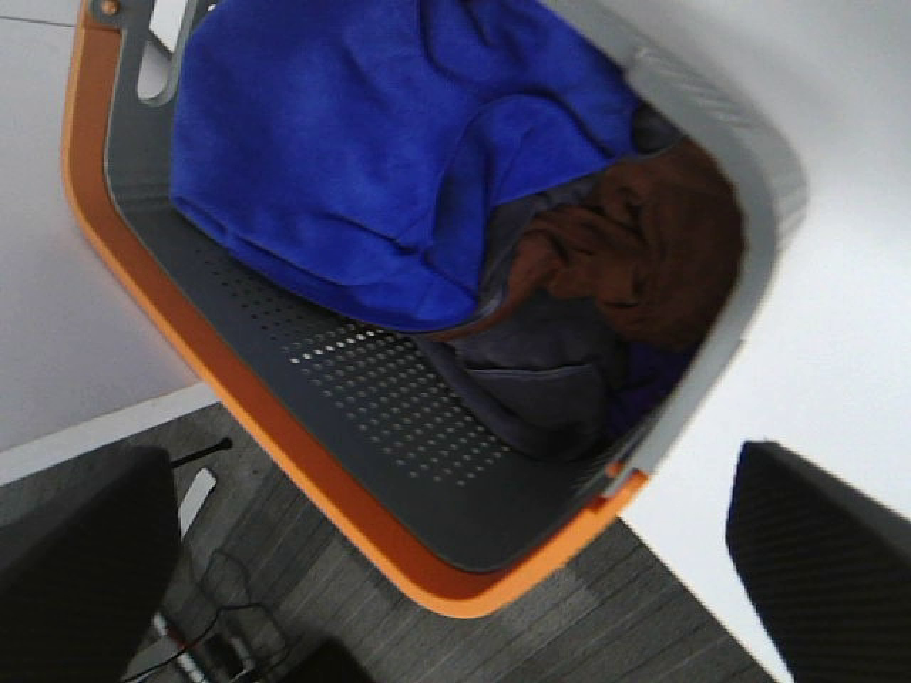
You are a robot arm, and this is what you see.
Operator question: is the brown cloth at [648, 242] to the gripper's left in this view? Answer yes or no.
No
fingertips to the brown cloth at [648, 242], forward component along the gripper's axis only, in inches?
10.9 in
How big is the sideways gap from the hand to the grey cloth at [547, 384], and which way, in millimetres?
58 mm right
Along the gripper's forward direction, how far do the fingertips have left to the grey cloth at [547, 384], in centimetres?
26.2 cm
